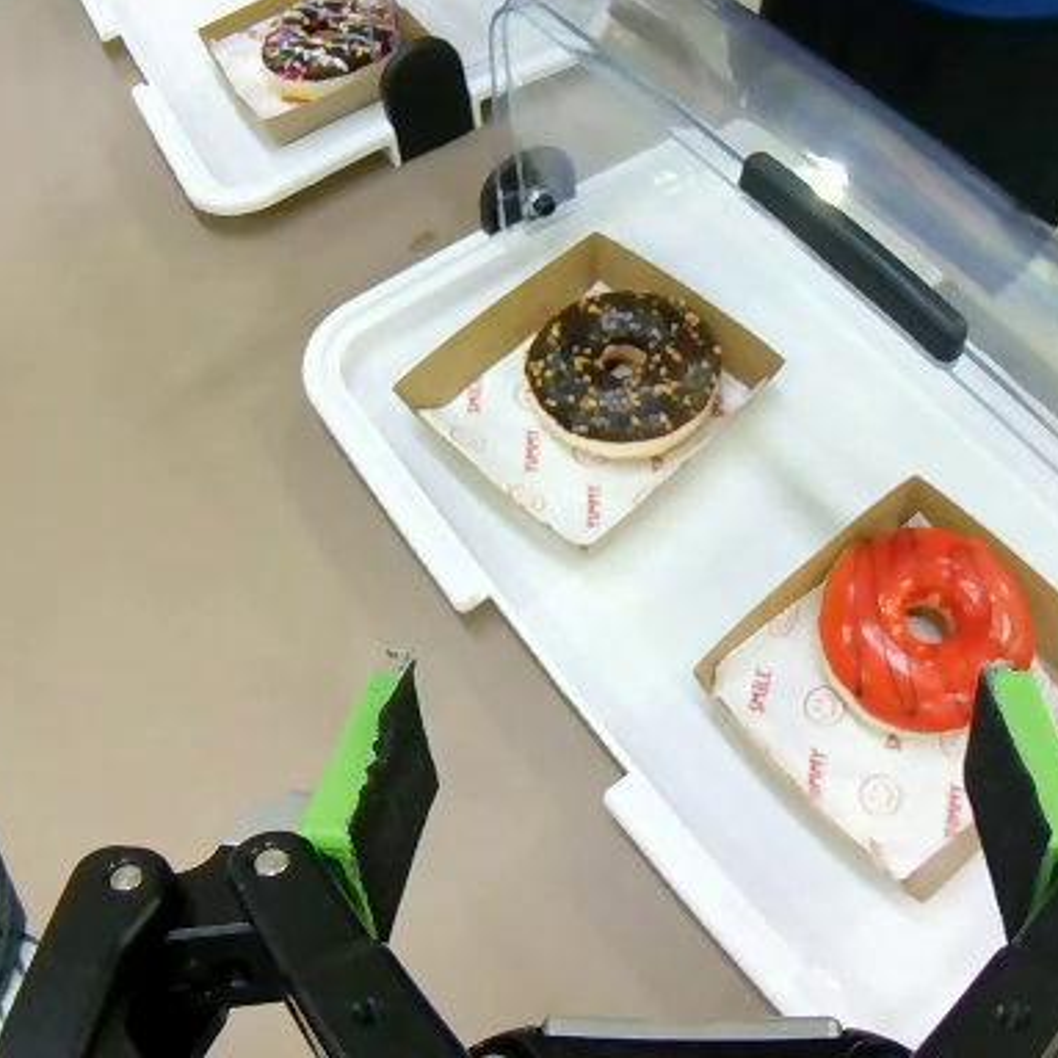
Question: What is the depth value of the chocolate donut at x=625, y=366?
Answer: 0.479 m

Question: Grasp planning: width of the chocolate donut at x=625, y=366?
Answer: 0.093 m

